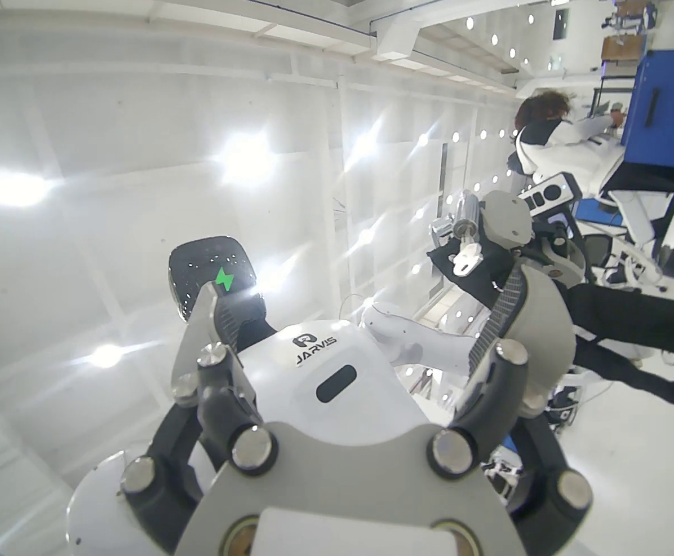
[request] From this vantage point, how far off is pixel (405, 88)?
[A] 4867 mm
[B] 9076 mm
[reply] A
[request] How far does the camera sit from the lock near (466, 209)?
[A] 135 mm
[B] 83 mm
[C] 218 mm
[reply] C
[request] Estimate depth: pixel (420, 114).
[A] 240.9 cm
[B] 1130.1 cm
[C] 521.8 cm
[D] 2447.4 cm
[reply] C
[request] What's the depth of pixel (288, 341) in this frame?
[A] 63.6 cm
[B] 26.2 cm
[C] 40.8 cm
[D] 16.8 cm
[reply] C
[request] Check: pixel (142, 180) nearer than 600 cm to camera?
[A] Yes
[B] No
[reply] A
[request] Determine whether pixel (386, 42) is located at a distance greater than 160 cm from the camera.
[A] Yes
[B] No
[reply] A
